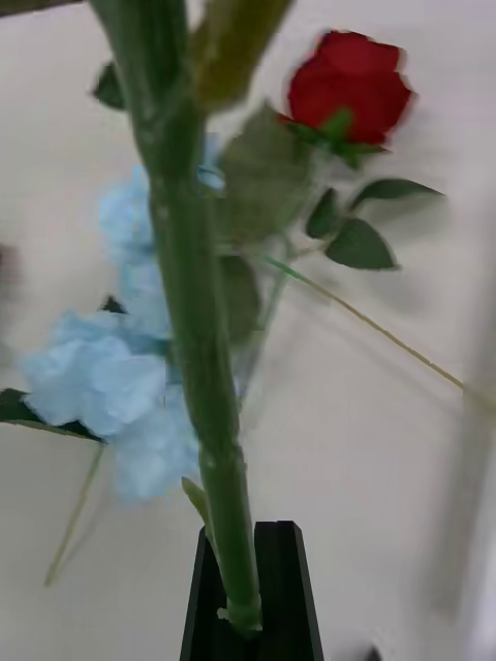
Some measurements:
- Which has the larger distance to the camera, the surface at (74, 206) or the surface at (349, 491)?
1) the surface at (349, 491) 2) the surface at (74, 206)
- 2)
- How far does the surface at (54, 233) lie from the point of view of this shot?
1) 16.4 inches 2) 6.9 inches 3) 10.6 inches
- 1)
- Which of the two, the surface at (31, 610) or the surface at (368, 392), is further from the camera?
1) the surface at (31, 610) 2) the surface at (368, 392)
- 1)
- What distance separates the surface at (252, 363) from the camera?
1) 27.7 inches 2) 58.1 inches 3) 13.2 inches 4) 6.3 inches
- 3)
